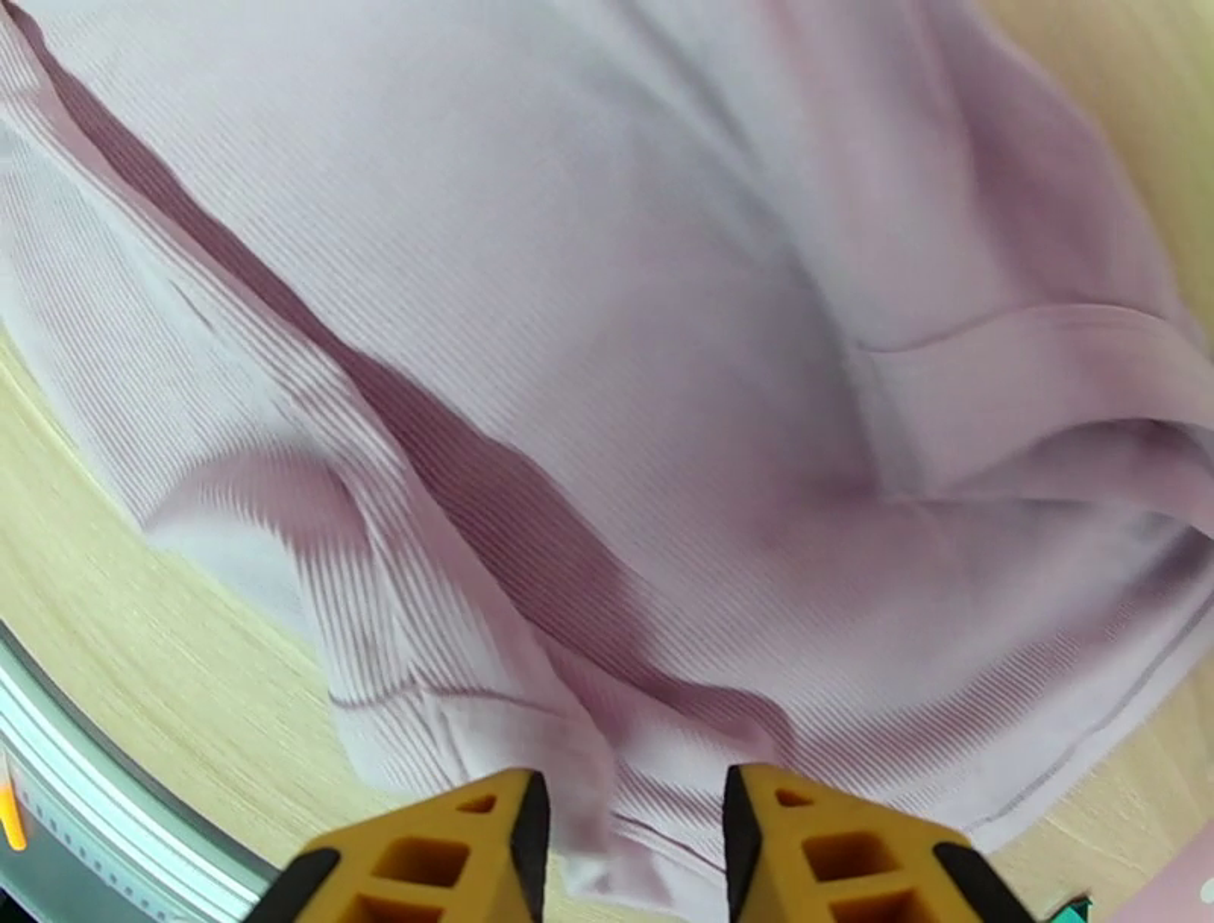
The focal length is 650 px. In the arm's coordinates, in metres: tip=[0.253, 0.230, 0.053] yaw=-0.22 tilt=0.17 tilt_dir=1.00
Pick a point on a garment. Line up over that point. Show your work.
Garment: at (685, 389)
Where the gripper would land: (628, 638)
Offset right in the picture ≈ 0.011 m
Offset up in the picture ≈ 0.054 m
Picture right, in the arm's axes = (cos(yaw), sin(yaw)) = (cos(-0.22), sin(-0.22)) = (0.976, -0.218)
Picture up, in the arm's axes = (-sin(yaw), cos(yaw)) = (0.218, 0.976)
Move = offset right × picture right + offset up × picture up = 0.011 × (0.976, -0.218) + 0.054 × (0.218, 0.976) = (0.023, 0.050) m
Target = tip + move = (0.253, 0.230) + (0.023, 0.050) = (0.276, 0.280) m
Distance to move = √(0.023² + 0.050²) = 0.055 m
Already lined up (within 0.02 m)? 0.055 ≥ 0.02, so no
